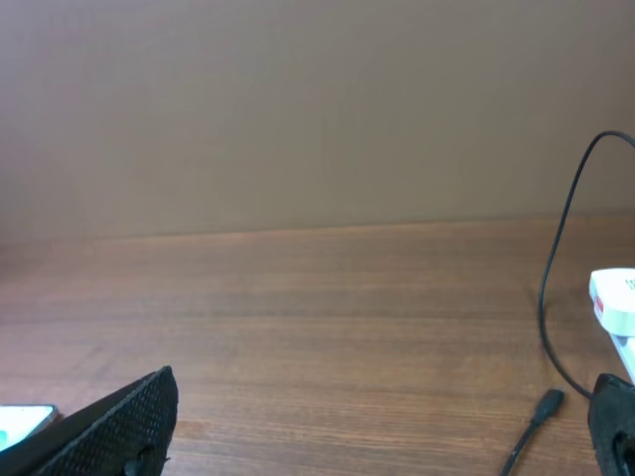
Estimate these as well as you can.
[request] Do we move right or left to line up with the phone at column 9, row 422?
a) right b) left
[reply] b)
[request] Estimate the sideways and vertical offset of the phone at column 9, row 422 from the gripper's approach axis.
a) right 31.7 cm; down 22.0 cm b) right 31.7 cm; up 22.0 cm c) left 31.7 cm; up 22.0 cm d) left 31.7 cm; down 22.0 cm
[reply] d)
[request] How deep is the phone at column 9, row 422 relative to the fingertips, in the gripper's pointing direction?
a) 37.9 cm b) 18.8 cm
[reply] b)
